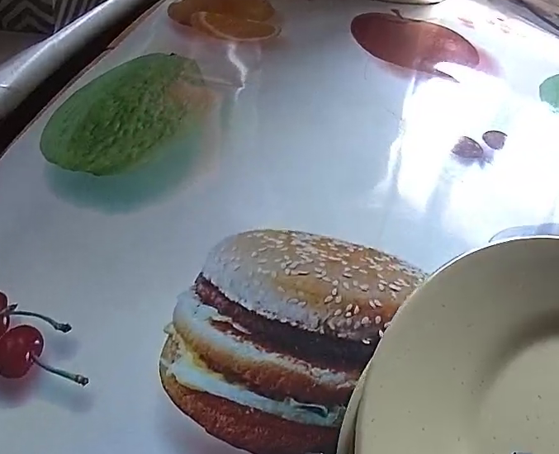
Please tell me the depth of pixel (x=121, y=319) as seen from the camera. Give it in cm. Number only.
15.7
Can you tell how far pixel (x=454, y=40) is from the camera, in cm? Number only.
31.2
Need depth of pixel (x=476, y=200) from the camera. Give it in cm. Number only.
20.6
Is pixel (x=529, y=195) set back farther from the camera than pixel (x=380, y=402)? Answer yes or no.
Yes
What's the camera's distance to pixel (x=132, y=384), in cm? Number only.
14.2
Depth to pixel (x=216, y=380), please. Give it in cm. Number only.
14.5
